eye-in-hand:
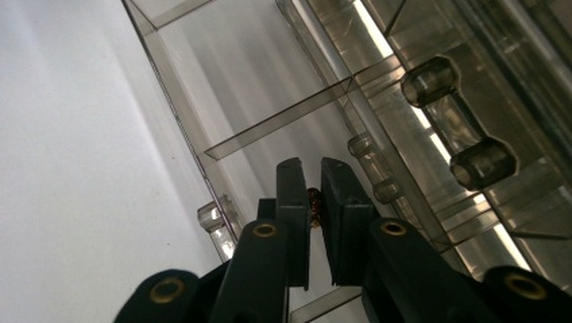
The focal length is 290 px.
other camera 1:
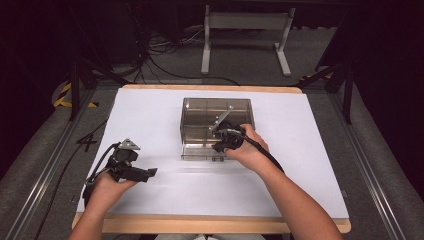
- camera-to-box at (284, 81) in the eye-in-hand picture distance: 170mm
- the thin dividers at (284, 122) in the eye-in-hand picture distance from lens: 165mm
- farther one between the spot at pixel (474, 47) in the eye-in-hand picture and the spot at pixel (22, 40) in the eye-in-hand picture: the spot at pixel (22, 40) in the eye-in-hand picture
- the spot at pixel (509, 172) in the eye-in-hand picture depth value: 71mm
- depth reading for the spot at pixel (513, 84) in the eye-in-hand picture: 61mm
